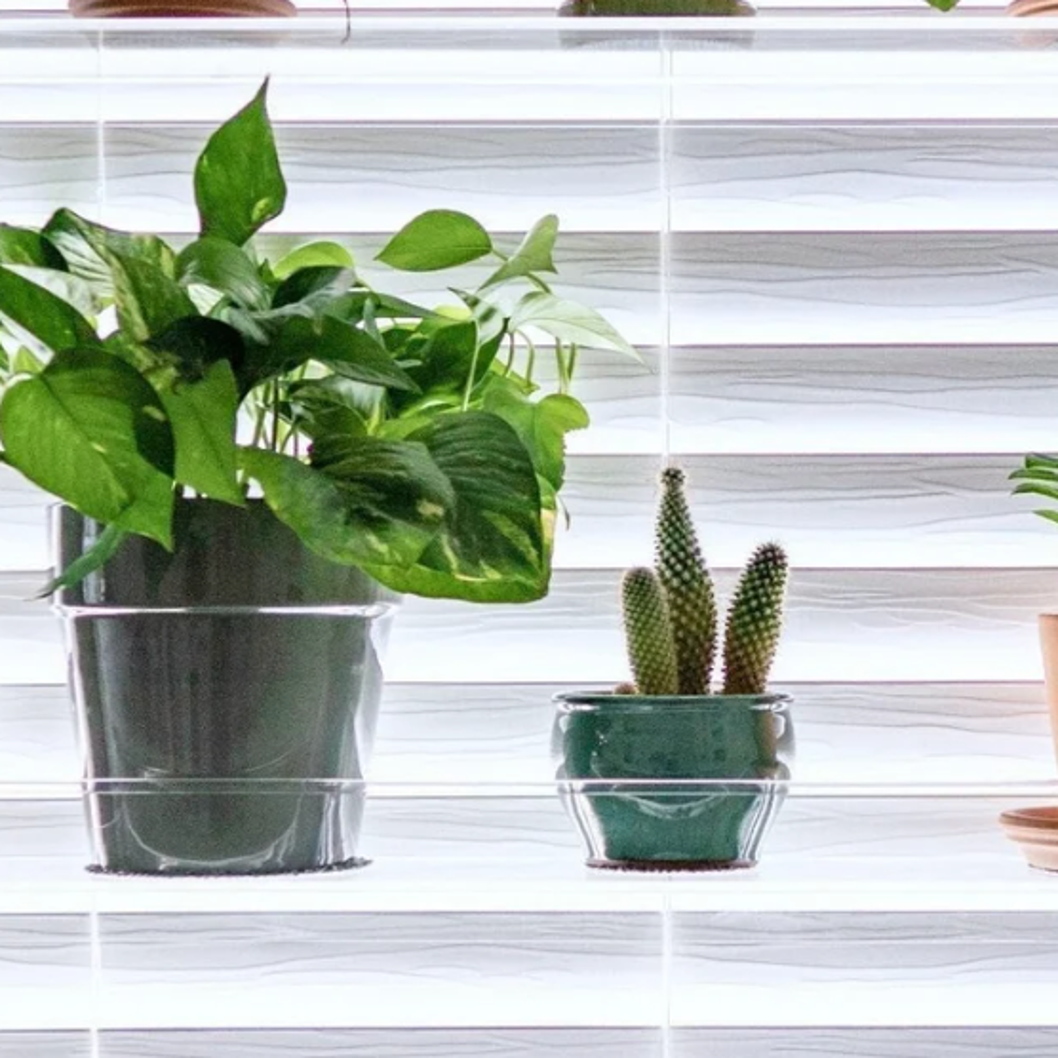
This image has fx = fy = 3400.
<question>What distance separates the dark green ceramic planter located at (x=223, y=695) from the camera? Round it.</question>
<answer>1.3 m</answer>
<question>What depth does the camera see the spot at pixel (x=754, y=195) at? Round it.</question>
<answer>1.5 m</answer>
<question>Find the depth of the spot at pixel (x=35, y=999). Round it.</question>
<answer>1.4 m</answer>
